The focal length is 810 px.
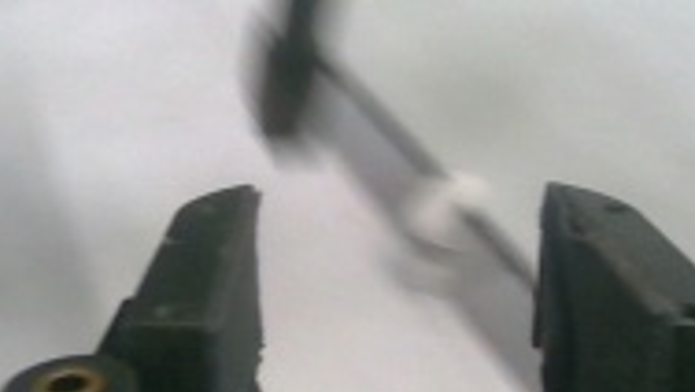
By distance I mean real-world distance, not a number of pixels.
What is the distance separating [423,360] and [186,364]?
16.7cm

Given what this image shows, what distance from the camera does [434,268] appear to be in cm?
25.9

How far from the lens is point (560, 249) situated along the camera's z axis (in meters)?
0.09

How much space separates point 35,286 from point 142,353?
21.6 cm

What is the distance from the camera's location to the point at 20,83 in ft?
1.20

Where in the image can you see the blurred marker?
(304, 5)

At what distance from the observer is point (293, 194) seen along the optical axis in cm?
29.3

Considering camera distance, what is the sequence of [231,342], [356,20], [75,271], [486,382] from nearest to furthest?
[231,342] < [486,382] < [75,271] < [356,20]

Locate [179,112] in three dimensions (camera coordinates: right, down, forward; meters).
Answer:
(-0.071, -0.035, 0.339)

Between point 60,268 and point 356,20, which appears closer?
point 60,268

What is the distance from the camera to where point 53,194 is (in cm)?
30.5

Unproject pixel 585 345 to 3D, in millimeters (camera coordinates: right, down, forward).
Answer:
(25, 16, 86)

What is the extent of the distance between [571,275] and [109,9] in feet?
1.22

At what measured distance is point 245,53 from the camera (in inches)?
14.60

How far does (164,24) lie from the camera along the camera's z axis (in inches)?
15.61

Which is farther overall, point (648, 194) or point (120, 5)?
point (120, 5)

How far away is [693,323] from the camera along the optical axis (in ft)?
0.23

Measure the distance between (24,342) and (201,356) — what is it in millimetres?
202
